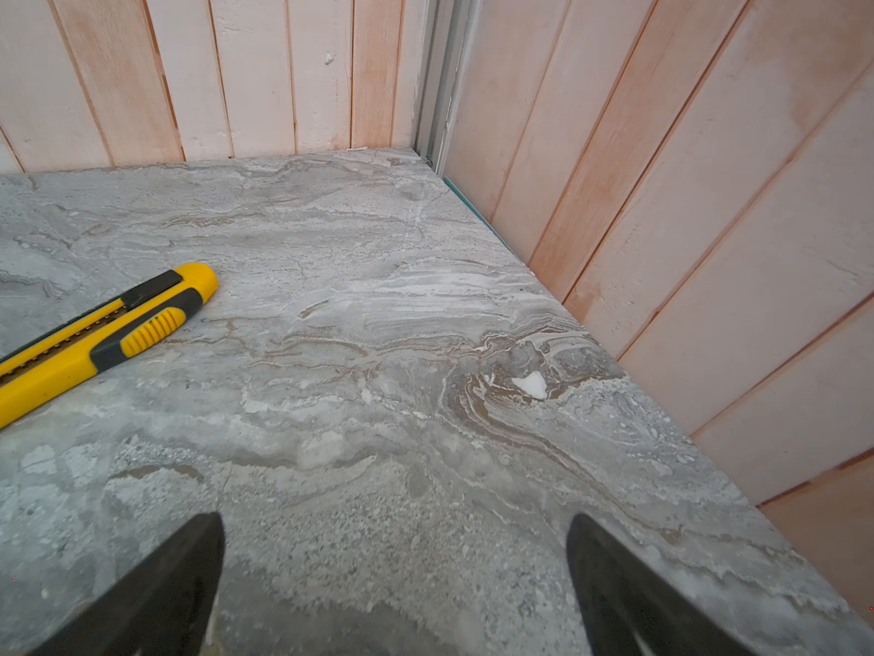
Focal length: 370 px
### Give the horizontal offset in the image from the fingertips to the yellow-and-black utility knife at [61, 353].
Left: 167 mm

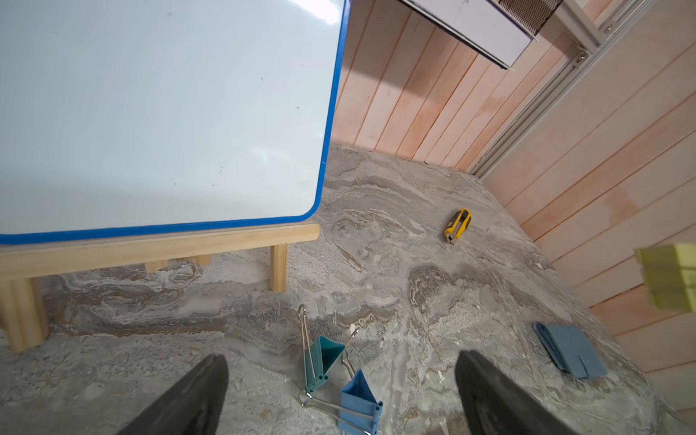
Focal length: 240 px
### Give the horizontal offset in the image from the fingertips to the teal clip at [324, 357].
Left: 15 mm

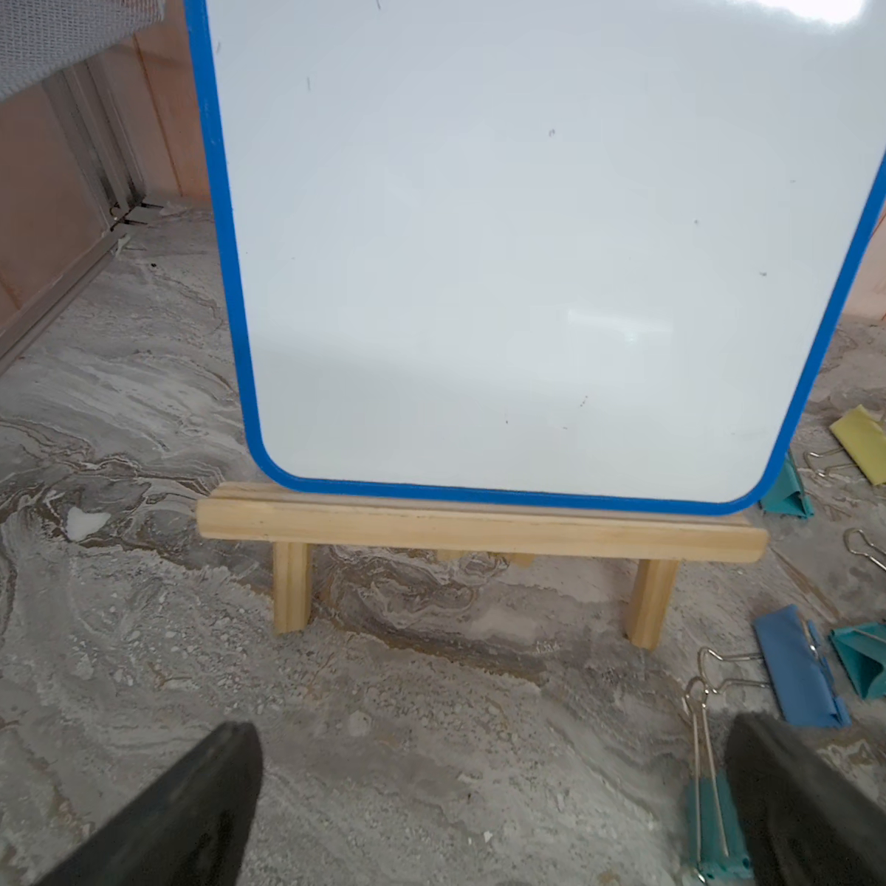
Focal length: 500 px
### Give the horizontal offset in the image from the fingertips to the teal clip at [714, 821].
Right: 89 mm

